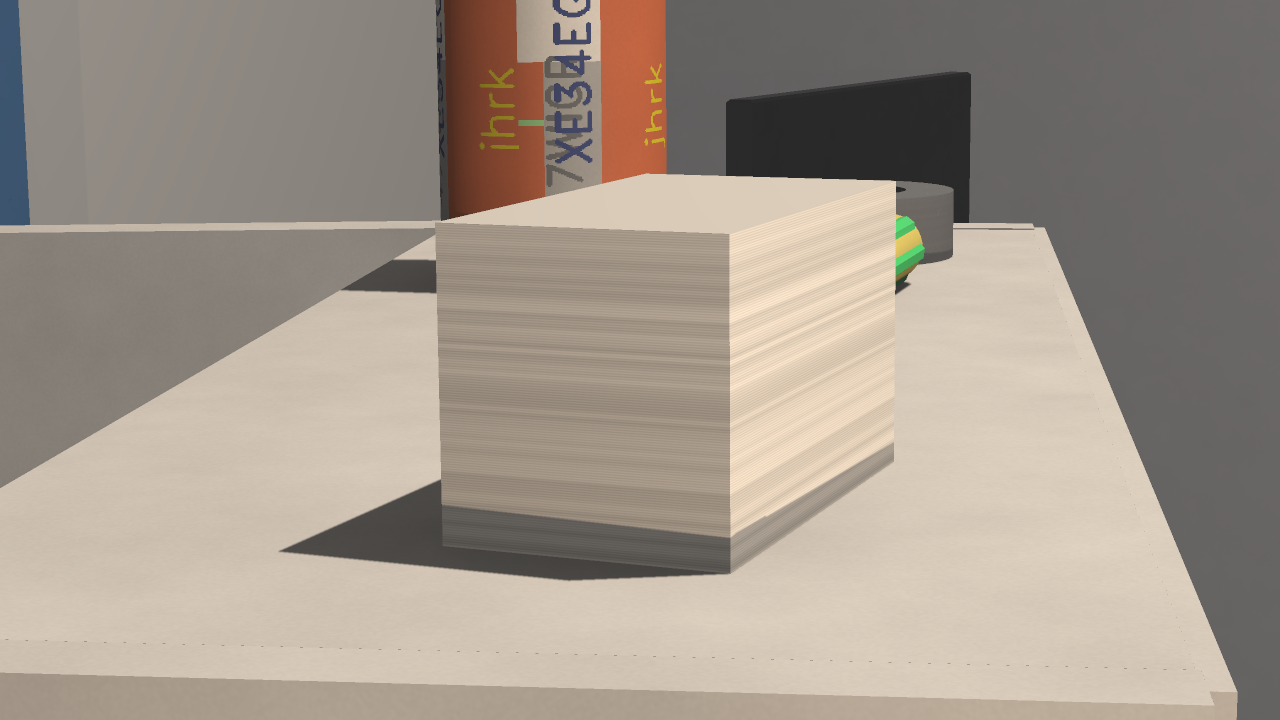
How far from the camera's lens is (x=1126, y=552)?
0.353 metres

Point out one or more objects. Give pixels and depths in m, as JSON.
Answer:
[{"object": "block", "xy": [664, 365], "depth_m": 0.342}]

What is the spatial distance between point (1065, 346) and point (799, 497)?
7.14 inches

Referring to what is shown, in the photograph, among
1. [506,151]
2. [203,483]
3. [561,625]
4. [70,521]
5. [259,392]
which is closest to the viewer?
[561,625]

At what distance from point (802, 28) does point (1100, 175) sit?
55.3 cm

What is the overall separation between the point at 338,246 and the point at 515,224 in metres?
0.445

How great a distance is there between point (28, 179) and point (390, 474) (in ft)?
9.373

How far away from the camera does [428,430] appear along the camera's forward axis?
44.8 cm

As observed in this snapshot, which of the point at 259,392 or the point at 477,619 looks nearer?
the point at 477,619

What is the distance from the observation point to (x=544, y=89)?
0.612 metres

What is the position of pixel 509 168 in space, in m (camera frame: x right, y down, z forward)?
(-0.034, -0.049, 0.617)

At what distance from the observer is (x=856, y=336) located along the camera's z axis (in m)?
0.393

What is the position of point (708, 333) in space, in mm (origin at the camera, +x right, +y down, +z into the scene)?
(10, -4, 338)

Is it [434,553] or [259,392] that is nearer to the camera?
[434,553]

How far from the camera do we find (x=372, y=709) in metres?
0.293

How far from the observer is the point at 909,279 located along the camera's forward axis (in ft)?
2.119

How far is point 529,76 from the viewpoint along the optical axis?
2.007 feet

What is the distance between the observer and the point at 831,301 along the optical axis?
379mm
